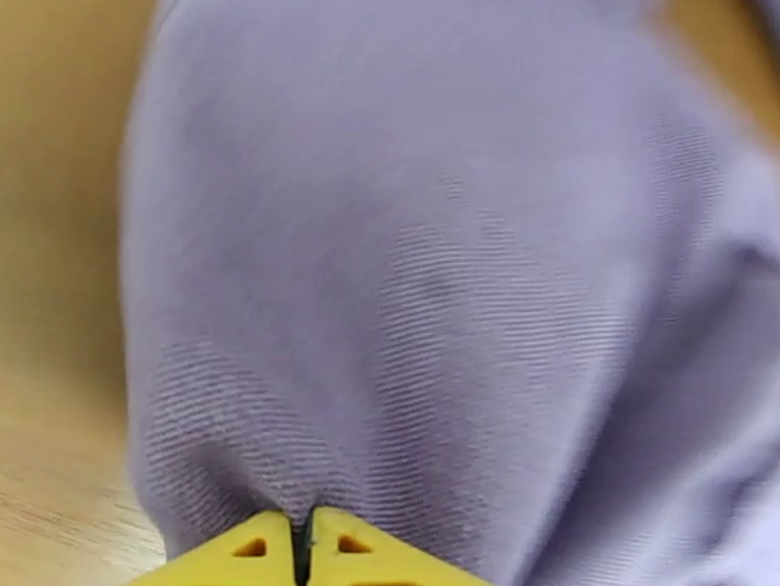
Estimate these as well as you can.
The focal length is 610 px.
- gripper tip distance to the purple fabric @ x=466, y=275: 6.5 cm
